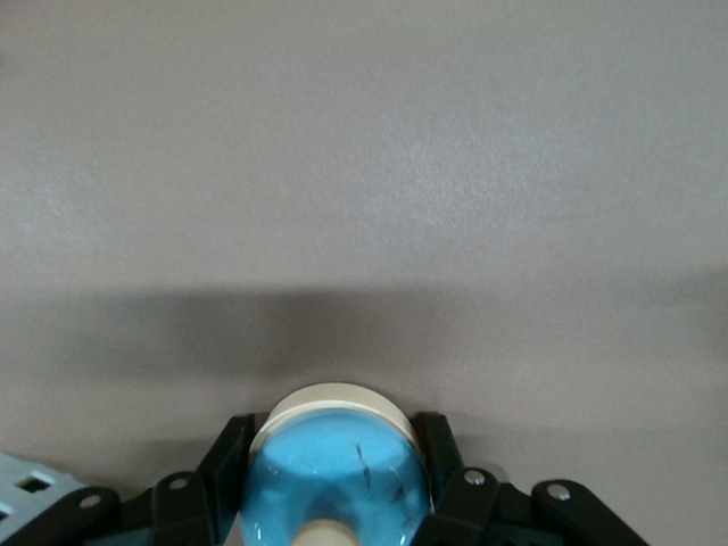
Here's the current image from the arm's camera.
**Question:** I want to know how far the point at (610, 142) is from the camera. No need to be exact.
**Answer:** Roughly 15 centimeters.

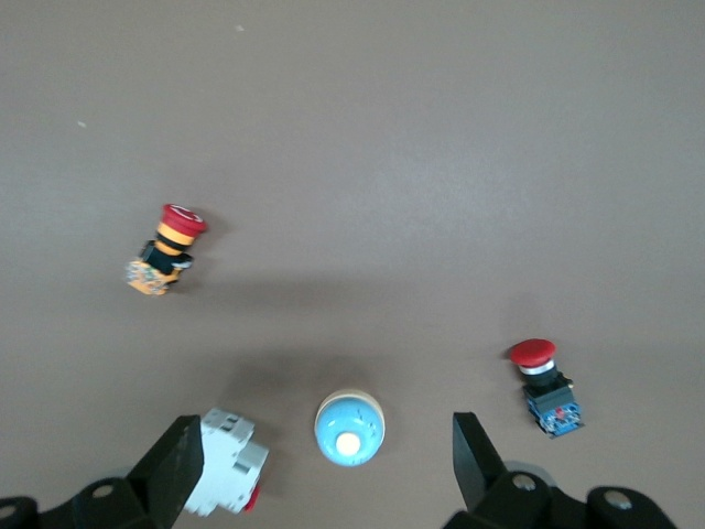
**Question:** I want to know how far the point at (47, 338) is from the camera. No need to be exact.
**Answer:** Roughly 40 centimeters.

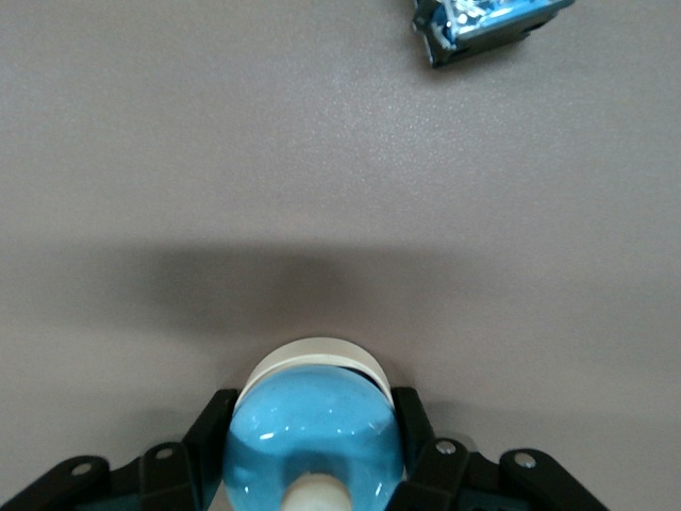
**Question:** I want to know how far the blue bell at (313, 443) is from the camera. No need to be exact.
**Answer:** Roughly 11 centimeters.

